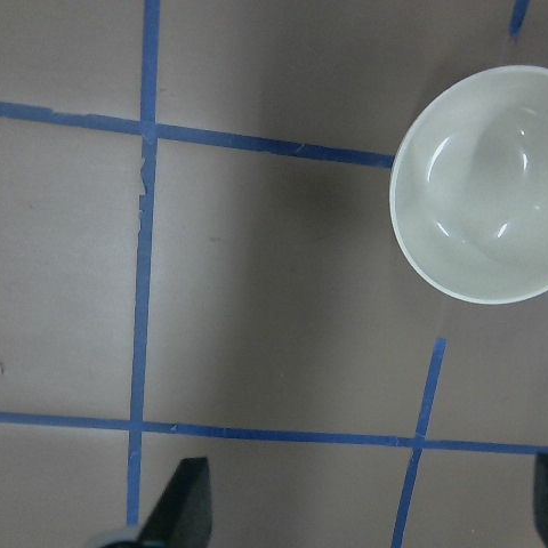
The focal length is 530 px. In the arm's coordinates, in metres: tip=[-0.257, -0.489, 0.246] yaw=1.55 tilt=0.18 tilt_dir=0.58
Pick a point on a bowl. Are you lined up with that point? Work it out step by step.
Bowl: pixel (505, 177)
Spot straight below the gripper: (310, 265)
Offset right in the picture: about 0.148 m
Offset up in the picture: about 0.063 m
Picture right, in the arm's axes = (cos(yaw), sin(yaw)) = (cos(1.55), sin(1.55)) = (0.021, 1.000)
Picture up, in the arm's axes = (-sin(yaw), cos(yaw)) = (-1.000, 0.021)
Move = offset right * picture right + offset up * picture up = 0.148 * (0.021, 1.000) + 0.063 * (-1.000, 0.021) = (-0.060, 0.149) m
Target = tip + move = (-0.257, -0.489) + (-0.060, 0.149) = (-0.317, -0.340) m
Length of the move = sqrt((-0.060)^2 + 0.149^2) = 0.161 m
Lined up (within 0.02 m)? 0.161 >= 0.02, so no
